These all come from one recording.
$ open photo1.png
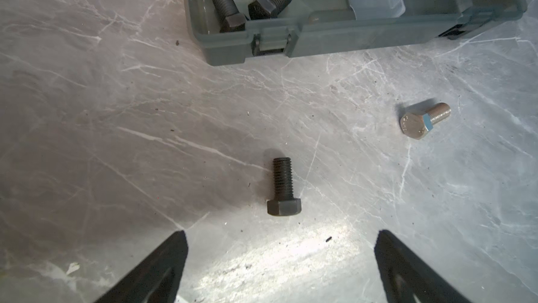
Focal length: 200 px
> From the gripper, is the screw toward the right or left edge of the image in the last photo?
Right.
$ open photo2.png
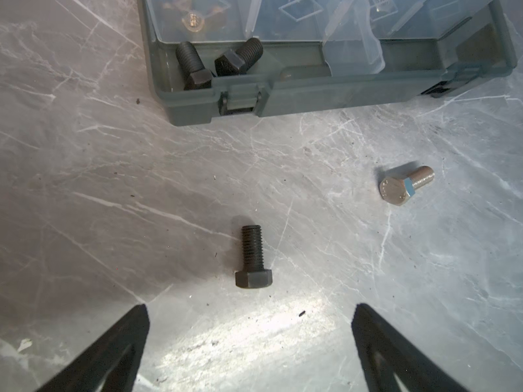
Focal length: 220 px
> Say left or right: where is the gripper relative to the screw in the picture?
Left.
